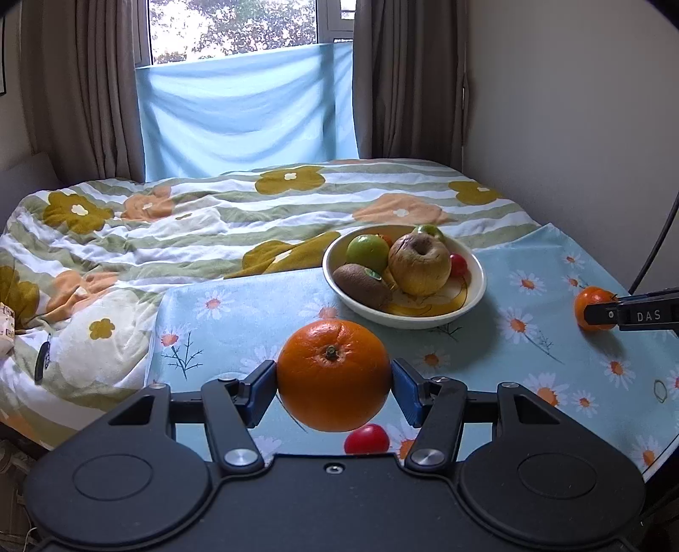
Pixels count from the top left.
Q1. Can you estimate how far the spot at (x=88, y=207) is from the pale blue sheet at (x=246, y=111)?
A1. 86.4 cm

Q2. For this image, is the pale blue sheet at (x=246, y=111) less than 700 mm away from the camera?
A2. no

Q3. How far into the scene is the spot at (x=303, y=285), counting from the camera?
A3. 39.5 cm

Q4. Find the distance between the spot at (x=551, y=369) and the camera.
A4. 27.6 cm

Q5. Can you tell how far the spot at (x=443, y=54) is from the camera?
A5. 112.0 cm

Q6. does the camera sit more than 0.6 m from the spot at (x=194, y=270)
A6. yes

